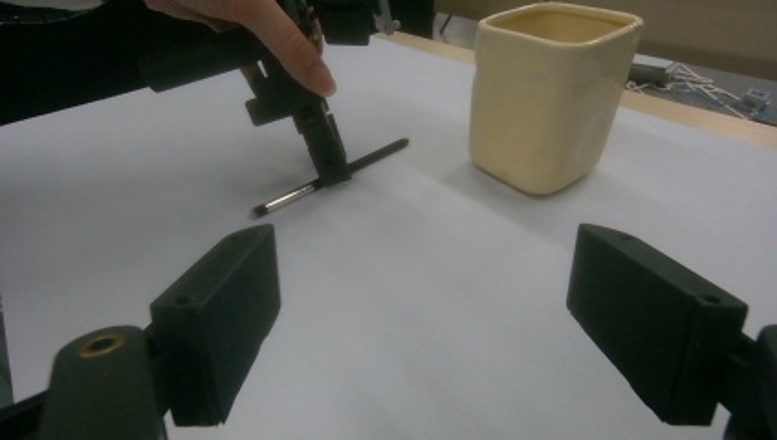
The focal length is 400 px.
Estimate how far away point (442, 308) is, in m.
0.221
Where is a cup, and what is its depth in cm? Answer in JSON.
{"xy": [550, 90], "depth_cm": 23.5}
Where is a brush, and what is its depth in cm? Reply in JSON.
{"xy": [367, 160], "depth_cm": 33.7}
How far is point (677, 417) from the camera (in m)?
0.071
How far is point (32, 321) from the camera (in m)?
0.234
